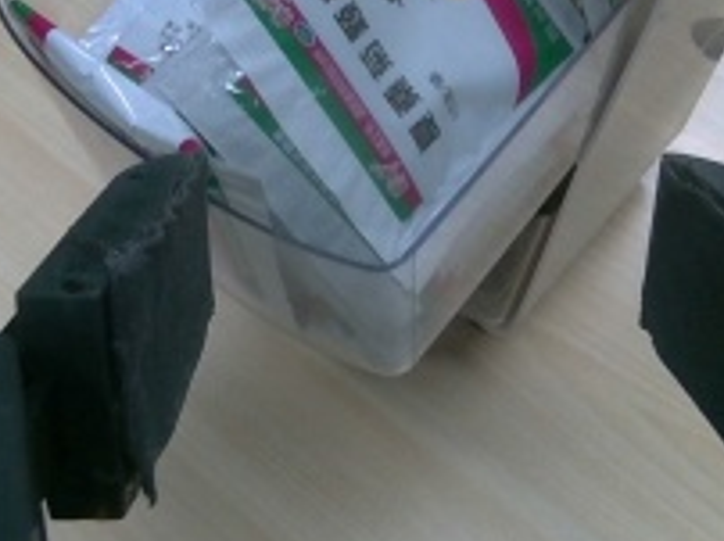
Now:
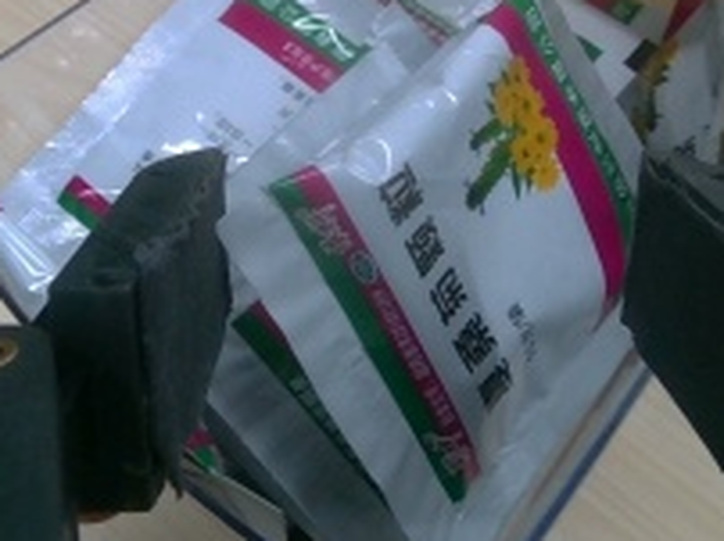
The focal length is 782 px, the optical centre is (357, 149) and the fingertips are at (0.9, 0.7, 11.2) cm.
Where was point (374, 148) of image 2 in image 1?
out of view
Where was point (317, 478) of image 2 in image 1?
[297, 204]
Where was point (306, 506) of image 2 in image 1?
[292, 221]
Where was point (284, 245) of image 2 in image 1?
[245, 18]
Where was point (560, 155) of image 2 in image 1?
out of view
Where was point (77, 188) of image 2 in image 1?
[117, 57]
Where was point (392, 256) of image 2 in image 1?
[325, 24]
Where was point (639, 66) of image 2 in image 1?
out of view
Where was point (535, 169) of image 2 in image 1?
out of view
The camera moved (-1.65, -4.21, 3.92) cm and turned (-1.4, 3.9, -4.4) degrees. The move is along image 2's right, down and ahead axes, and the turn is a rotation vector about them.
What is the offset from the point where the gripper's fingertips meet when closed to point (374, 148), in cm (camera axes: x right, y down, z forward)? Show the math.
Same point in image 1: out of view, so can't triangulate
Estimated depth ~ 10.8 cm
Right of the camera = (x - centre x) * depth / focal length = (374 - 357) * 10.8 / 782 = 0.2 cm
Down from the camera = (y - centre y) * depth / focal length = (148 - 149) * 10.8 / 782 = 0.0 cm
From the fingertips = (right, down, depth) - fingertips = (0.2, 0.0, 10.8) - (0.9, 0.7, 11.2) = (-0.7, -0.7, -0.4) cm
Between the fingers? yes
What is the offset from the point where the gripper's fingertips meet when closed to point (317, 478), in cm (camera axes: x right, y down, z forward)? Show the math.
Same point in image 1: (297, 204)
Lens distortion: small
Without the rotation = (297, 204) rotated by (1.4, -3.9, 4.4) degrees = (240, 178)
Disparity in y = 178 - 478 = -300 px
Pixels from centre = 178 - 149 = 29 px
Depth = (focal length * move down - pixels from centre * move ahead) / disparity = (782 * (-4.21) - 29 * 3.92) / (-300) = (-3292.22 - 113.68) / (-300) = -3405.9 / (-300) = 11.4 cm
Right of the camera = (x - centre x) * depth / focal length = (317 - 357) * 11.4 / 782 = -0.6 cm
Down from the camera = (y - centre y) * depth / focal length = (478 - 149) * 11.4 / 782 = 4.8 cm
From the fingertips = (right, down, depth) - fingertips = (-0.6, 4.8, 11.4) - (0.9, 0.7, 11.2) = (-1.5, 4.1, 0.2) cm
Between the fingers? no
